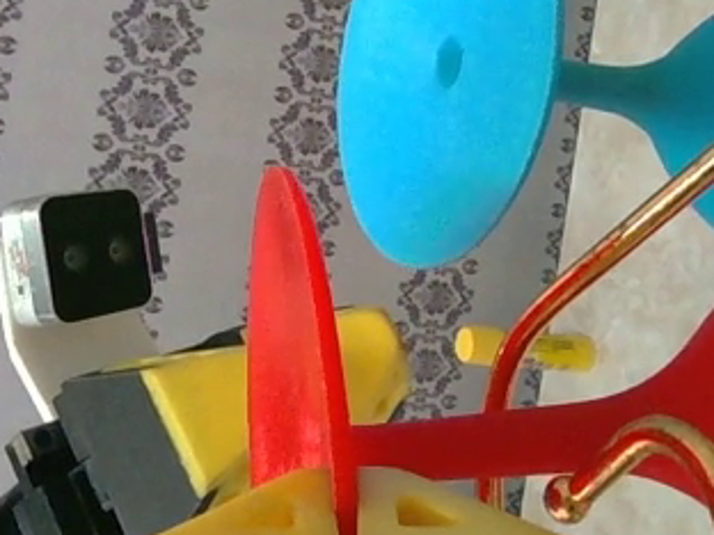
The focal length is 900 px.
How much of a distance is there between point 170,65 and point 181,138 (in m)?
0.057

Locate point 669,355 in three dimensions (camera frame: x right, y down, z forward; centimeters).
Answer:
(20.6, 5.7, 60.7)

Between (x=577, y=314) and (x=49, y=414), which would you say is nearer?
(x=49, y=414)

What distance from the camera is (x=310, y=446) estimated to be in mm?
106

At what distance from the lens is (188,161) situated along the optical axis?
69.9cm

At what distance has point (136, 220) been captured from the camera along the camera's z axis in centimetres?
30.3

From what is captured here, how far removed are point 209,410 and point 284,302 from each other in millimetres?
118

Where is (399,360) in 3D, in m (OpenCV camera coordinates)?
(0.012, 0.027, 0.272)

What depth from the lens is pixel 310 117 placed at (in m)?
0.727

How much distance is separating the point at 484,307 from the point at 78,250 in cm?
55.9

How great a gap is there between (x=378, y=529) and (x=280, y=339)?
0.152 feet

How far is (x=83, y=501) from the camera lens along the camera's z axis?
25.8 centimetres

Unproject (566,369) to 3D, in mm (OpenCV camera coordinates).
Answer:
(157, 75, 695)

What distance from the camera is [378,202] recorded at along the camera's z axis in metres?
0.182

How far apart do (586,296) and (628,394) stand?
23.03 inches

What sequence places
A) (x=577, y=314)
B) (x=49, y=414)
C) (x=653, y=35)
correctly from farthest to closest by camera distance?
(x=577, y=314)
(x=653, y=35)
(x=49, y=414)

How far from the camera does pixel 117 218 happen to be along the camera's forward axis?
297 mm

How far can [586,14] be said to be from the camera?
31.31 inches

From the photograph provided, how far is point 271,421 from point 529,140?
0.056 m

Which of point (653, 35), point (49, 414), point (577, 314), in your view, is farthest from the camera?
point (577, 314)

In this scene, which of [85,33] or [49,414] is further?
[85,33]

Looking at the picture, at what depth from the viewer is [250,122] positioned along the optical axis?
2.335 feet
